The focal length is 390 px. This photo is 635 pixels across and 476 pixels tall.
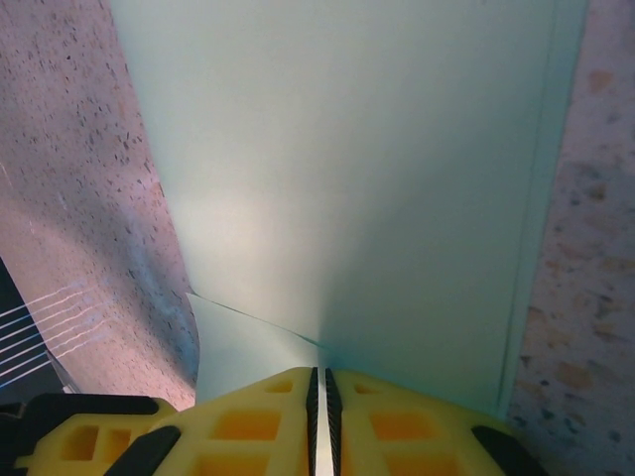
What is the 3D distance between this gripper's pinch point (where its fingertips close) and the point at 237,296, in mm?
35

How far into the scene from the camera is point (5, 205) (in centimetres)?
34.0

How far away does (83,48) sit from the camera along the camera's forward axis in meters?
0.115

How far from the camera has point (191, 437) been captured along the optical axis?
0.060 m

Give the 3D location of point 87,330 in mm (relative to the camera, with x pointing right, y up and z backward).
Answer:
(-180, -69, -300)

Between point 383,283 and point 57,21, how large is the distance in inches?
5.16

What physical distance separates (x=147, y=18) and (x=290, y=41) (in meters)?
0.046

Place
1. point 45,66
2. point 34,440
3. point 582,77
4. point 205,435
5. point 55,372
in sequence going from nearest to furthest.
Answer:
point 582,77 → point 205,435 → point 34,440 → point 45,66 → point 55,372

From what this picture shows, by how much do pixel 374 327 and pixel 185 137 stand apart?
0.064 metres

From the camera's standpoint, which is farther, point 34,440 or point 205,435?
point 34,440

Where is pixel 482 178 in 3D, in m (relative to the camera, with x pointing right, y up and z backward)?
(0.022, 0.008, -0.051)

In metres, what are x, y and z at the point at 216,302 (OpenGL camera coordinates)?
(-0.031, -0.019, -0.119)

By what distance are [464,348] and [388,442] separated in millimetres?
19

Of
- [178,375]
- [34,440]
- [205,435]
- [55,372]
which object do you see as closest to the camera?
[205,435]

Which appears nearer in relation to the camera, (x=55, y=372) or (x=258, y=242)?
(x=258, y=242)

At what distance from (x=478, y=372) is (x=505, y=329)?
1.1 cm

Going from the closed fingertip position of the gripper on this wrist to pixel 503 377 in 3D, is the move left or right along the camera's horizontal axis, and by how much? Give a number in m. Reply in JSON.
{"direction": "right", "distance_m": 0.028}

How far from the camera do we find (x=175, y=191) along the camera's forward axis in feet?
0.363

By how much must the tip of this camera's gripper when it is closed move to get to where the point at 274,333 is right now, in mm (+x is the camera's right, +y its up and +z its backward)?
(-13, 10, -10)

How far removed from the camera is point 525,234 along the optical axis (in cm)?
5.0

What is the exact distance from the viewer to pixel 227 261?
105 mm

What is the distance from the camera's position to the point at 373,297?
0.240 feet

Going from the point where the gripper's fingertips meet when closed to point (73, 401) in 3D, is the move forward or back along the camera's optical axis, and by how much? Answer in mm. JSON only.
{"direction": "forward", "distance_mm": 35}

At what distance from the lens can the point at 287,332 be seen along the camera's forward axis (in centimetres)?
9.8

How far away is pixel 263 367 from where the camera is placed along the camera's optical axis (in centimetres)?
11.4

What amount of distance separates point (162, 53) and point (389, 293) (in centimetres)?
7.4

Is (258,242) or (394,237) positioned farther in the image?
(258,242)
